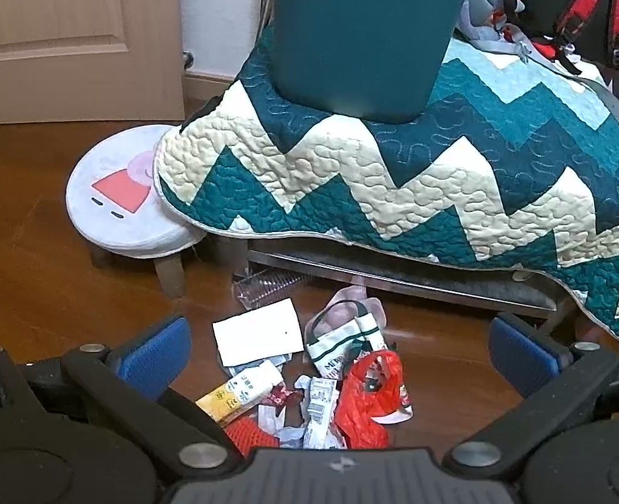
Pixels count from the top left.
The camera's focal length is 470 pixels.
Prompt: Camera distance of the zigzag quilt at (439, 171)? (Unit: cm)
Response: 53.1 cm.

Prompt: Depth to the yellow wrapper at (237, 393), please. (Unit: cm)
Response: 66.2 cm.

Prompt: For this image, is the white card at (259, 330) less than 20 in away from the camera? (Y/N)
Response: N.

